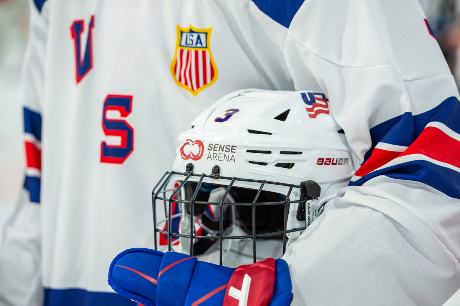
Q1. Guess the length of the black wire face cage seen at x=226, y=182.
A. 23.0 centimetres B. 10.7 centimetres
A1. A. 23.0 centimetres

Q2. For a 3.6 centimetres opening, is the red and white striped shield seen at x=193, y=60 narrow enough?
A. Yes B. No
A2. B. No

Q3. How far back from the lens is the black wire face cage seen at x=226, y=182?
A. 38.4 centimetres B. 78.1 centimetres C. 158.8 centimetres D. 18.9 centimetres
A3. B. 78.1 centimetres

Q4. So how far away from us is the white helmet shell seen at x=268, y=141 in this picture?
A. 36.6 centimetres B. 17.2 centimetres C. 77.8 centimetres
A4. C. 77.8 centimetres

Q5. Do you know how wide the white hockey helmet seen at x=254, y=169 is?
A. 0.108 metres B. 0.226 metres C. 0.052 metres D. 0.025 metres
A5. B. 0.226 metres

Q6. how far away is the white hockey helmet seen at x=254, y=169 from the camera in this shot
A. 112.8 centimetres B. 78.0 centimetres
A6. B. 78.0 centimetres

